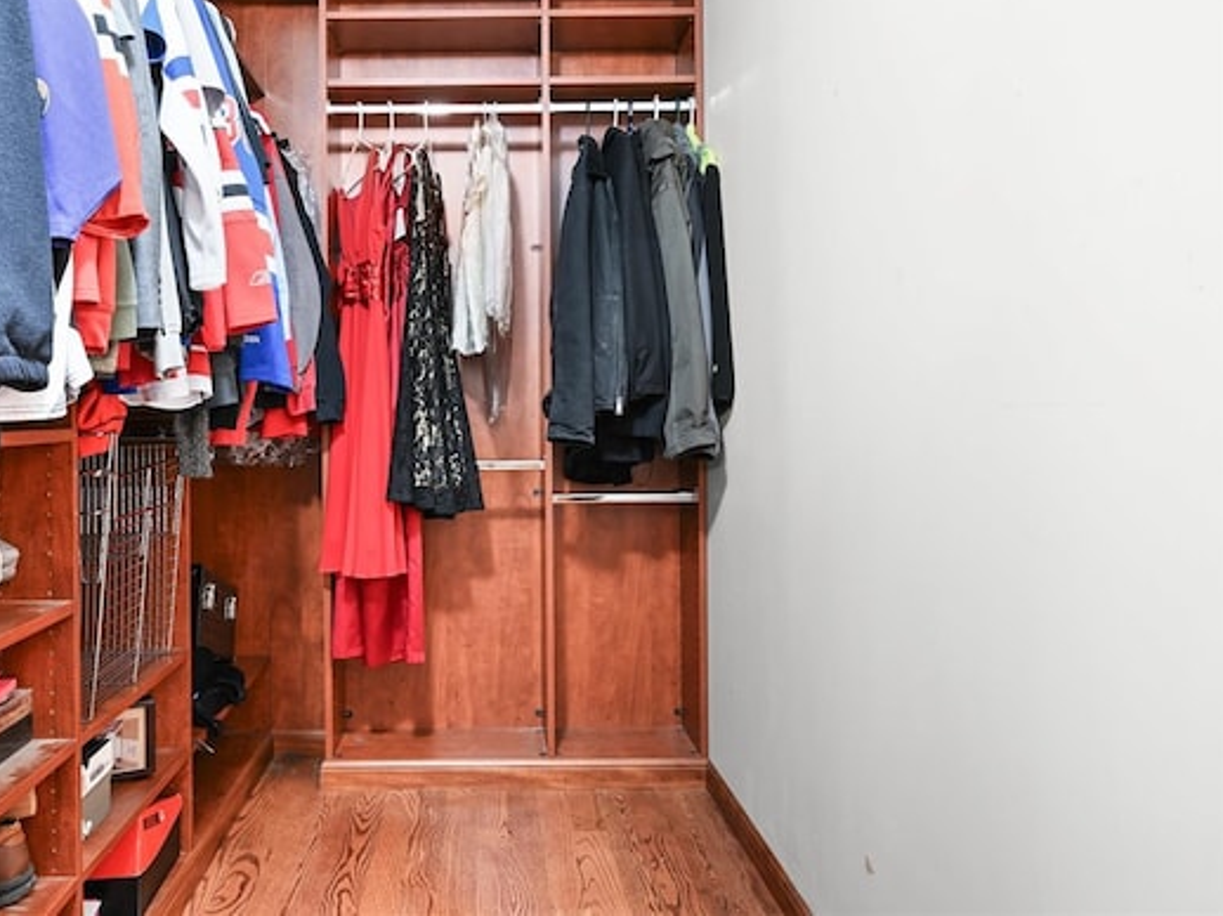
Q1. Please report the distance between the lens and the wire basket.
(A) 4.77m
(B) 2.52m
A1. (B)

Q2. Q: distance between the metal hanging rod near (520, 107) and the hanging clothes near (367, 445)?
(A) 0.63m
(B) 1.07m
A2. (B)

Q3. How far are the clothes hanger near (355, 152) and the surface at (105, 504) from each other?
(A) 0.96m
(B) 1.49m
(C) 0.61m
A3. (B)

